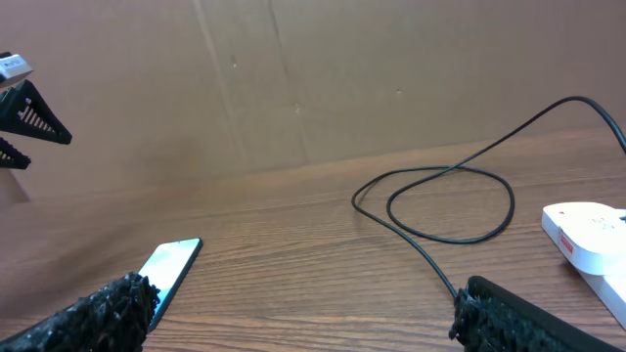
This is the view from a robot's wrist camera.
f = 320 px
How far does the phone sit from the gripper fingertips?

0.398 metres

